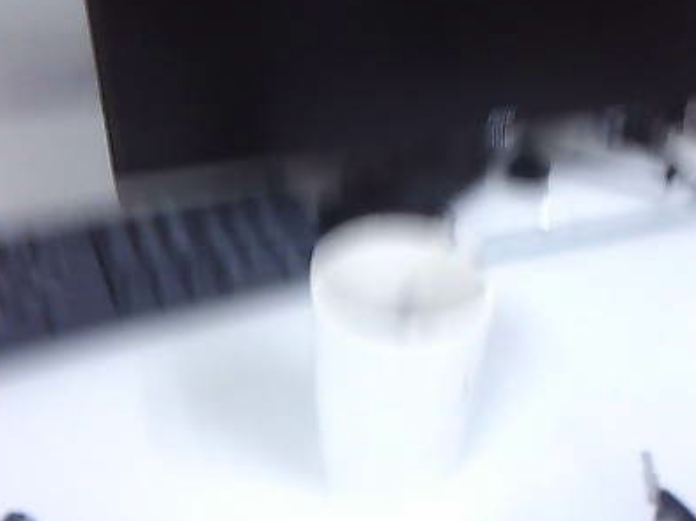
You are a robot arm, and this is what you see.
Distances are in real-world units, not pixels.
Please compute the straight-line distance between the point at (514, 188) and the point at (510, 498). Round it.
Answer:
The distance is about 0.33 meters.
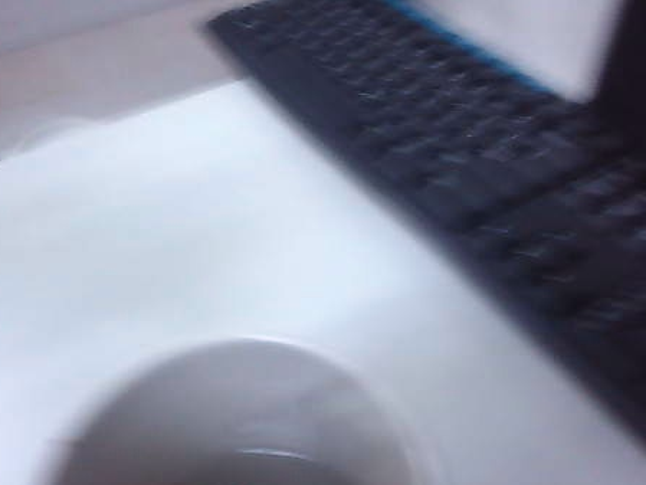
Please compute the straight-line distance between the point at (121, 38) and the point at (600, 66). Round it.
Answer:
The distance is about 0.45 meters.
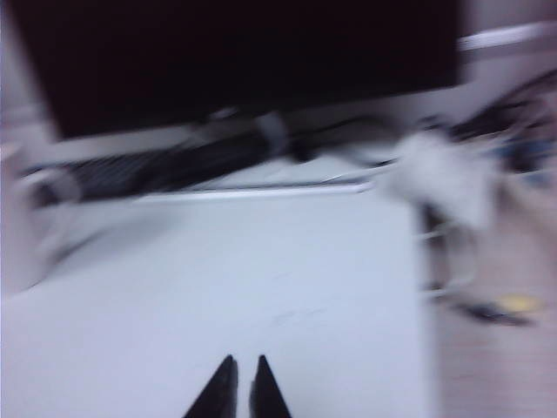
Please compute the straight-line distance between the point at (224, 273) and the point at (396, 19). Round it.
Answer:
The distance is about 0.29 meters.
